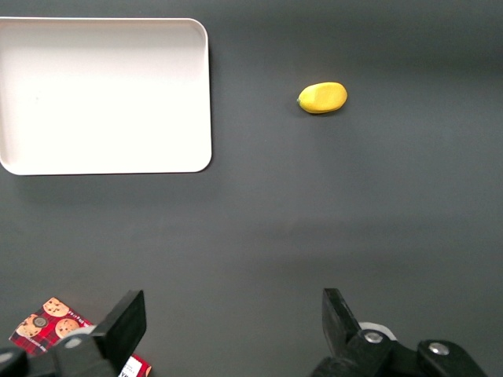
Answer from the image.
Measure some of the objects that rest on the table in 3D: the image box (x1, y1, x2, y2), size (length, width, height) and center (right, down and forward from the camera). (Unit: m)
yellow lemon: [297, 82, 347, 114]; [0.085, 0.049, 0.030]; [0.128, -0.160, 0.546] m

